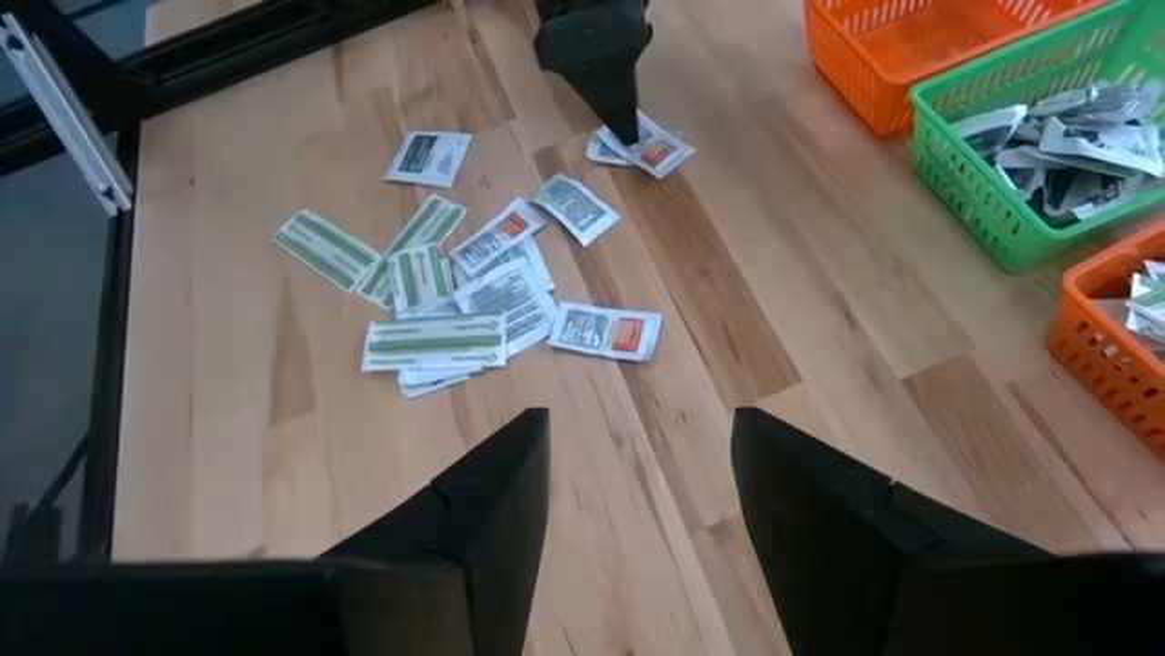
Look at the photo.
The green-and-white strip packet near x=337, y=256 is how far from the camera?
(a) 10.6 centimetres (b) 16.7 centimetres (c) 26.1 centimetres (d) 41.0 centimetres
d
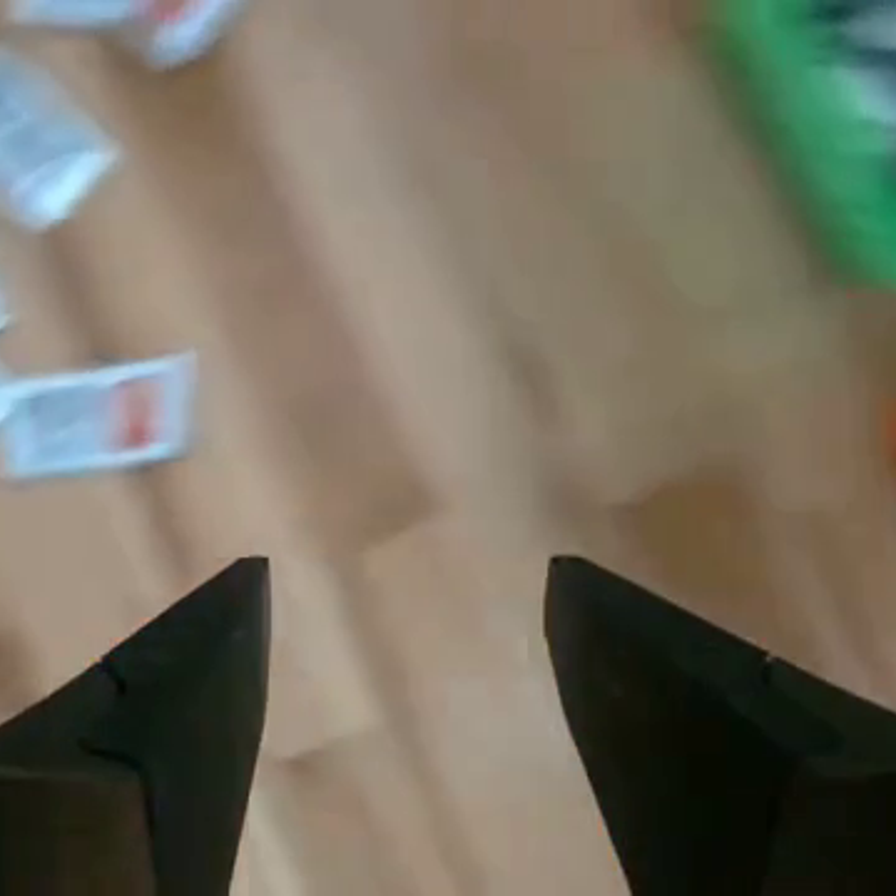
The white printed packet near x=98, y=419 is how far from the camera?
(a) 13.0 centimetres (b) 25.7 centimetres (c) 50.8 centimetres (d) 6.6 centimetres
b
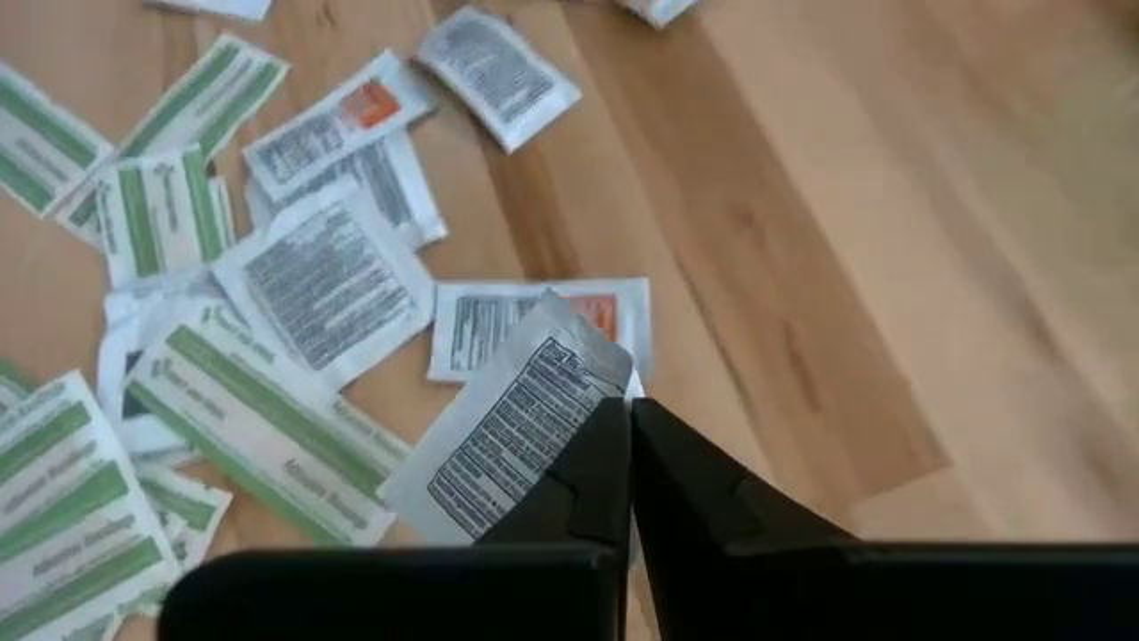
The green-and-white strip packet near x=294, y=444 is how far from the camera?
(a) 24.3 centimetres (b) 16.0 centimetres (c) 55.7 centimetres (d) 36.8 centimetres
b
